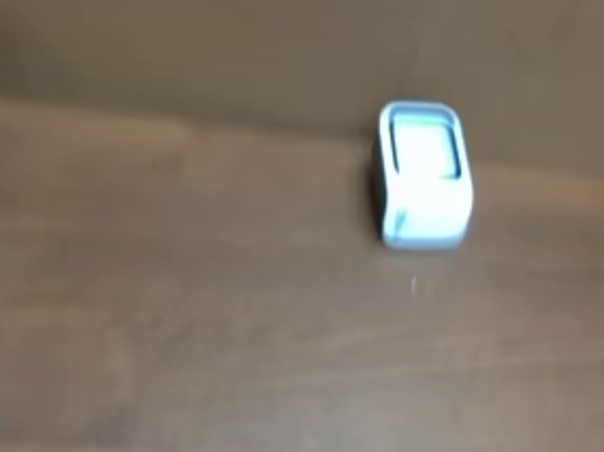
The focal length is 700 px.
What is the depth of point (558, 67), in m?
0.749
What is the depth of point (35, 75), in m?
0.746
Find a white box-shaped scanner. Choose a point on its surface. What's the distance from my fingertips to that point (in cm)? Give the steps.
Where the fingertips would meet: pixel (353, 401), depth ~ 9.5 cm
White box-shaped scanner: pixel (421, 167), depth ~ 66.8 cm
Ahead = object depth - fingertip depth = 66.8 - 9.5 = 57.3 cm
Right of the fingertips ~ 6.0 cm
Down from the fingertips ~ -2.3 cm
Distance = sqrt(ahead**2 + right**2 + down**2) = sqrt(57.3**2 + 6.0**2 + (-2.3)**2) = 57.7 cm
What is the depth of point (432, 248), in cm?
68.9
